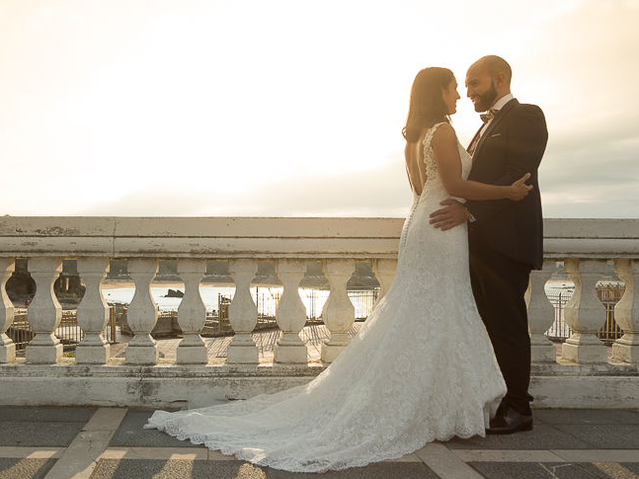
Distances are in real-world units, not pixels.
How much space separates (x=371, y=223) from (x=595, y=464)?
1.98 m

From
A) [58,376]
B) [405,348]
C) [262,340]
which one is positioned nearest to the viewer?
[405,348]

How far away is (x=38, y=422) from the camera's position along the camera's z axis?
10.4ft

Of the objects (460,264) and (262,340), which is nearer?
(460,264)

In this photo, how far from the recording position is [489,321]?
3.17m

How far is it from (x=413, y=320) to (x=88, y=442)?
76.2 inches

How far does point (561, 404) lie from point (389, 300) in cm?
159

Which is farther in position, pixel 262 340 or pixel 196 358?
pixel 262 340

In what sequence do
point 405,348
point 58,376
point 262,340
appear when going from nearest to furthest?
point 405,348
point 58,376
point 262,340

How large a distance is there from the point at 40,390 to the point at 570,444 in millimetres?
3414

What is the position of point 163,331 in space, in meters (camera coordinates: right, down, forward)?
(-10.01, 5.92, 32.88)

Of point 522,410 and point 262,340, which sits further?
point 262,340

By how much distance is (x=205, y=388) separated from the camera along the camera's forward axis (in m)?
3.55

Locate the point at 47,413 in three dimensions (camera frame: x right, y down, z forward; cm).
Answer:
(-177, 114, 336)

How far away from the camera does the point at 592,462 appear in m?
2.51

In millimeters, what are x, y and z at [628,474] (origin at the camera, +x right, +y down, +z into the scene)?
(1483, 1127, 2364)

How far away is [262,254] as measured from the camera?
11.8 ft

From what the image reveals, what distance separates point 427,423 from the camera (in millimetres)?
2841

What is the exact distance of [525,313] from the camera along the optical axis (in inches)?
124

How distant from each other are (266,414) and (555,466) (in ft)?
5.26

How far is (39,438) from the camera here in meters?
2.86

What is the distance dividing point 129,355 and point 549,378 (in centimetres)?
302

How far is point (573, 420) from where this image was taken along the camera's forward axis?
3.30m
